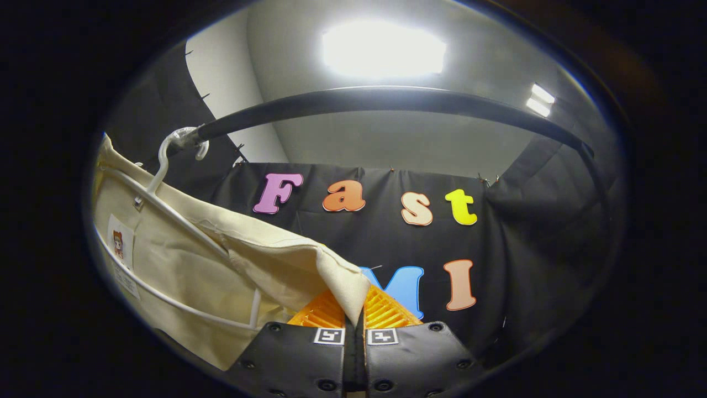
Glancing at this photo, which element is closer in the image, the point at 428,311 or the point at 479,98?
the point at 479,98

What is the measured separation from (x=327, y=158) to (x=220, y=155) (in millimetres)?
1699

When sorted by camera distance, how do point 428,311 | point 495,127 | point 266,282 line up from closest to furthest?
point 266,282 → point 428,311 → point 495,127

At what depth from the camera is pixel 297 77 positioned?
1294 mm

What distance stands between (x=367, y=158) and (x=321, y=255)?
7.872 feet

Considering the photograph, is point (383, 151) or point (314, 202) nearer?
point (314, 202)

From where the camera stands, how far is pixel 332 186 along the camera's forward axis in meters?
0.981

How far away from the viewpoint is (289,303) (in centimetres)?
12.5

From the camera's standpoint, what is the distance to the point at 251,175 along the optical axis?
40.63 inches

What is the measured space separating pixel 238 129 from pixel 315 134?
2.270m

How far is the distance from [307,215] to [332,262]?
78.6 cm

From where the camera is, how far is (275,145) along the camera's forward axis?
6.932 feet

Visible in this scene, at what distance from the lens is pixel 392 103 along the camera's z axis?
8.6cm

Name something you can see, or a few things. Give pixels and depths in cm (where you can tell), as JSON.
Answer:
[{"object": "black rail", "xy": [386, 99], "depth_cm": 8.4}, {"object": "white hanger", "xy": [163, 207]}]

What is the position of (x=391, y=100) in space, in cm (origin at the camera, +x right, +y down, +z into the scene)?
(2.1, -6.7, 8.4)

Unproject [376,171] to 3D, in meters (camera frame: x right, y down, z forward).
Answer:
(0.134, -0.224, 1.063)

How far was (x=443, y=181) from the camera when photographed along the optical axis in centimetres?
101.2

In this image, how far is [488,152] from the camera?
5.924ft
